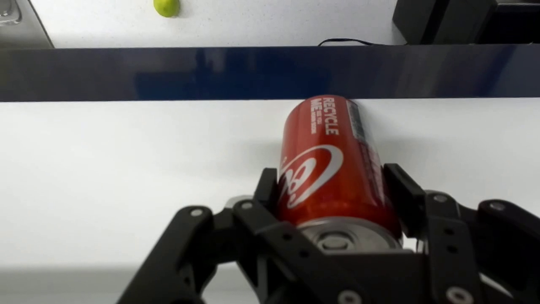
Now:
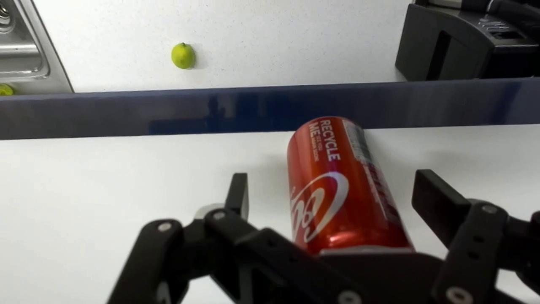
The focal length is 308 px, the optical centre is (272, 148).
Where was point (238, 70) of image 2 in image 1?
[226, 20]
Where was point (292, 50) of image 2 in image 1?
[284, 0]
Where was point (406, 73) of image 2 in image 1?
[403, 30]
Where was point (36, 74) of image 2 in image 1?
[6, 19]
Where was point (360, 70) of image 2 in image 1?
[355, 24]
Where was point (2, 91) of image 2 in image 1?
out of view
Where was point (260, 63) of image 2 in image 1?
[250, 14]
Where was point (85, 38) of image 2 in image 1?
out of view
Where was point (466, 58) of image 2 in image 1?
[466, 16]
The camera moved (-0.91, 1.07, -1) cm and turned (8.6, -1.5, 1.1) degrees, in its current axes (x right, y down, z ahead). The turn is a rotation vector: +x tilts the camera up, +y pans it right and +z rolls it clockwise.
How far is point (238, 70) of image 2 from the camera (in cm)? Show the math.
In image 1: (226, 20)
Lens distortion: small
Without the rotation = (226, 20) rotated by (-8.6, 1.5, -1.1) degrees = (234, 73)
Shift in x = 234 - 238 = -4 px, too small to triangulate
Depth by eye ≈ 86.7 cm
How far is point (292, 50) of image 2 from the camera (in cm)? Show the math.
In image 1: (284, 0)
Lens distortion: small
Without the rotation = (284, 0) rotated by (-8.6, 1.5, -1.1) degrees = (289, 53)
Shift in x = 289 - 292 = -3 px, too small to triangulate
Depth by eye ≈ 83.5 cm
